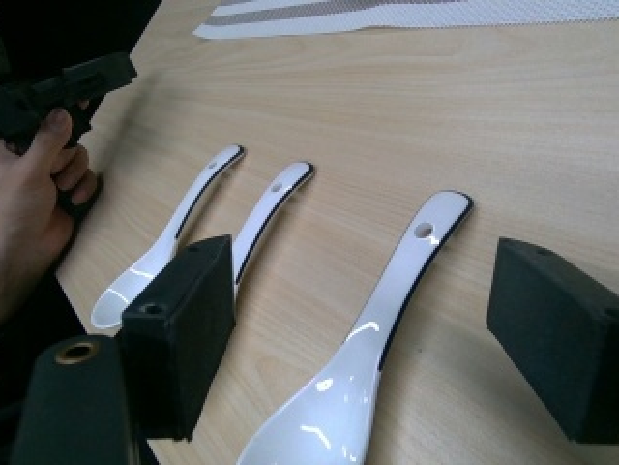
Query: Estimate how far from the lens point (426, 446) is.
Result: 5.1 in
Query: depth check: point (552, 113) vs point (6, 328), which is farther
Result: Point (6, 328)
Query: Need depth of point (610, 252) from the camera.
Result: 4.6 in
Query: Tell me the distance between the camera and point (590, 403).
Result: 2.6 in
Query: Of point (536, 291) and point (244, 345), is the latter farther from the camera?
Result: Yes
Query: Between point (426, 446) and point (590, 403), what's the distance?
Result: 2.9 in
Query: Roughly how far is point (610, 252) from point (244, 345) in the actual scene?
Result: 5.8 in
